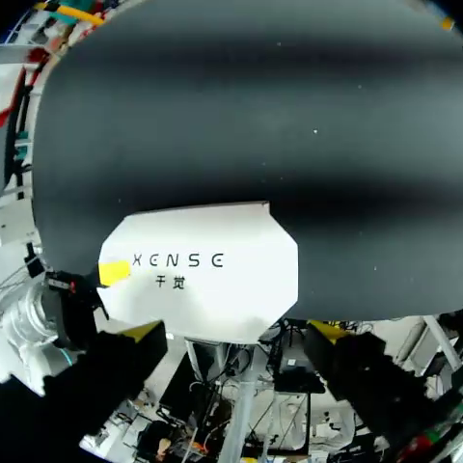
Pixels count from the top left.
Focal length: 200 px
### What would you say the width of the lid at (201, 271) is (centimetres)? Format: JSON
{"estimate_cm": 15.7}

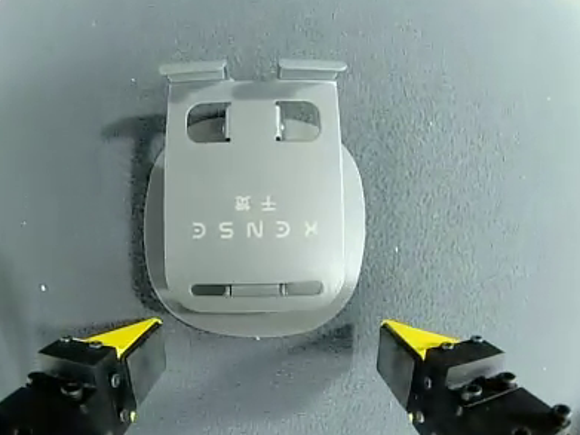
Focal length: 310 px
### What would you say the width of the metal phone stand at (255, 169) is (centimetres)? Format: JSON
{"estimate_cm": 8.2}

